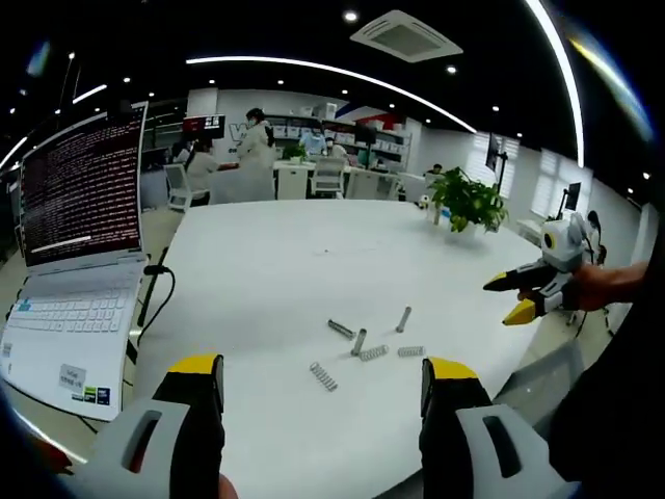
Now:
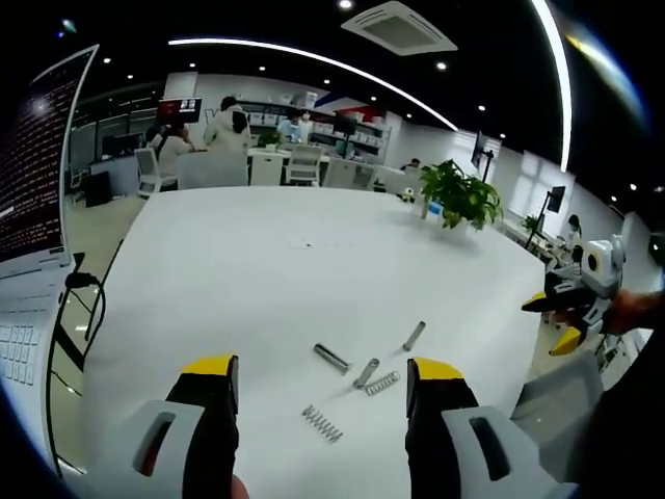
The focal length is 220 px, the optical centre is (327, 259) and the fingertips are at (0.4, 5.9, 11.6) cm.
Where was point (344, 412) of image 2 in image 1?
[341, 371]
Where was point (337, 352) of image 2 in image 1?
[342, 329]
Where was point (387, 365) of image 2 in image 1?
[380, 340]
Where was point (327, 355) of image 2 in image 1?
[335, 329]
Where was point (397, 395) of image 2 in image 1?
[387, 366]
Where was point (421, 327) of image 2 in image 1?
[408, 311]
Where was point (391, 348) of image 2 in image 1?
[386, 329]
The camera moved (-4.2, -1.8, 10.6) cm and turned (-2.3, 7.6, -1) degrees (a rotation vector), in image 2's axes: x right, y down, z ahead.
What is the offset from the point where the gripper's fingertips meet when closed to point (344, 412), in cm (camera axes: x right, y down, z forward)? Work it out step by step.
Match in image 1: (341, 371)
Lens distortion: too large to triangulate
Depth ≈ 21.7 cm
Right of the camera ≈ 2.1 cm
Down from the camera ≈ 18.3 cm
Offset = (right, down, depth) − fingertips = (2.1, 18.3, 21.7) − (0.4, 5.9, 11.6) = (1.7, 12.4, 10.1) cm
Between the fingers? no
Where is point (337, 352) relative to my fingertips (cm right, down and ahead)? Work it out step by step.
Match in image 1: (342, 329)
Lens distortion: too large to triangulate
Depth ≈ 29.7 cm
Right of the camera ≈ 1.4 cm
Down from the camera ≈ 13.5 cm
Offset = (right, down, depth) − fingertips = (1.4, 13.5, 29.7) − (0.4, 5.9, 11.6) = (1.0, 7.6, 18.1) cm
Between the fingers? no
